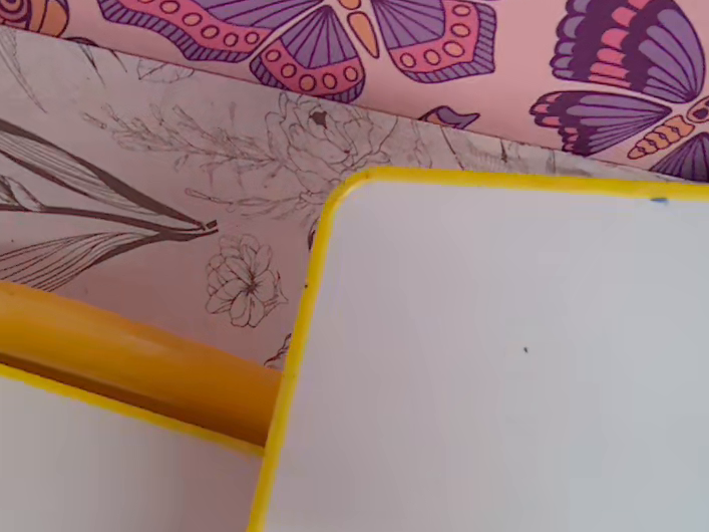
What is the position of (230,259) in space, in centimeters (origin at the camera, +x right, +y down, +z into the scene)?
(-8.5, -0.3, 45.1)

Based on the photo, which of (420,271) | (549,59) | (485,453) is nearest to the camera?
(485,453)

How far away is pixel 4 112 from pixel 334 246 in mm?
326

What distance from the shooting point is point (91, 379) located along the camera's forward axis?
350 mm

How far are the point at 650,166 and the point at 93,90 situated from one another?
499 mm

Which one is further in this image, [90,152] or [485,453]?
[90,152]

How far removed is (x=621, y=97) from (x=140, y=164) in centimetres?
39.9

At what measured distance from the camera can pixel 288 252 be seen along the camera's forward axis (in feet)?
1.544

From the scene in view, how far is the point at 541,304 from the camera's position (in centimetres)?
20.7

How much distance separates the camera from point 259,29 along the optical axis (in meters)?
0.520

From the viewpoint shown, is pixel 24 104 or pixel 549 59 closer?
pixel 24 104

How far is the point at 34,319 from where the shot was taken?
0.325 metres

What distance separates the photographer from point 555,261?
211 millimetres

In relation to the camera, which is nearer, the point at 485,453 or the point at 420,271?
the point at 485,453

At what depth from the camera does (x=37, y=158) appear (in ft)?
1.433

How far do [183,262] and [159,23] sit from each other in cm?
18.3

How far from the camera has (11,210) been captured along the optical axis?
1.353ft

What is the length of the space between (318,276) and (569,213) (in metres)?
0.081

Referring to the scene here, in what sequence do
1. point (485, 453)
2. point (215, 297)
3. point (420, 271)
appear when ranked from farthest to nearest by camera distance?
point (215, 297) > point (420, 271) > point (485, 453)

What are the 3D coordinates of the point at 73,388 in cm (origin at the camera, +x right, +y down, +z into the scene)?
(-15.0, 6.1, 34.5)

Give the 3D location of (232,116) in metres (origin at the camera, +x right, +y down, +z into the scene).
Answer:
(-0.094, -0.102, 0.510)

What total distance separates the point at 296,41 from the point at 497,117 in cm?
18.9

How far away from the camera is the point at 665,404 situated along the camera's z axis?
0.191m
